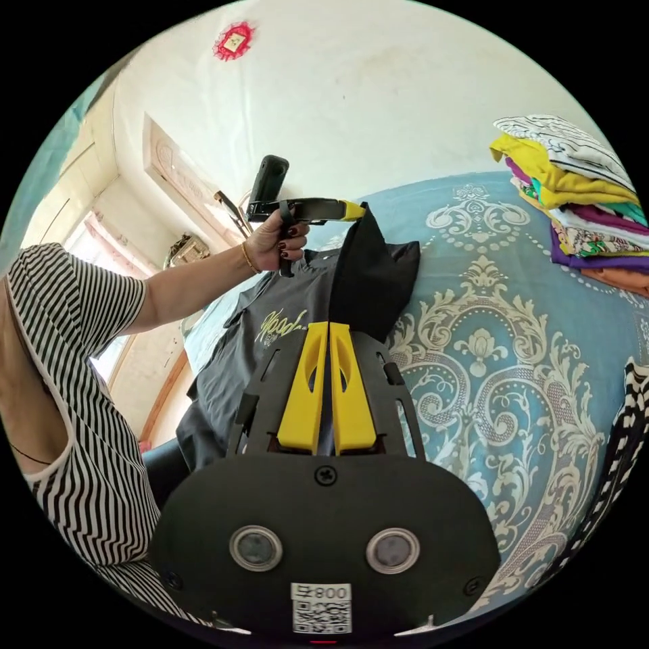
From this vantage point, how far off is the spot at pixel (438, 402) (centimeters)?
Approximately 17.3 centimeters.
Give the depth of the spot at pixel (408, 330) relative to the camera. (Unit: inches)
Approximately 9.6 inches.
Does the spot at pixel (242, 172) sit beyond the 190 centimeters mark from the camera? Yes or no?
No.
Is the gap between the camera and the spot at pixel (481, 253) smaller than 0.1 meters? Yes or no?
No.
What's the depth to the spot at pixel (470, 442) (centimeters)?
Approximately 12.9 centimeters.
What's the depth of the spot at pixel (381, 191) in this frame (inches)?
Approximately 24.8 inches.
